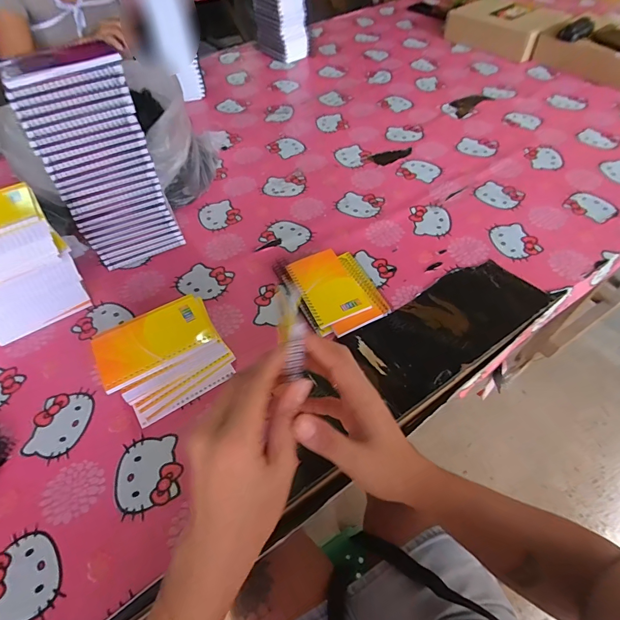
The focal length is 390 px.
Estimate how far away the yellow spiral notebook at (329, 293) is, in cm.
57.2
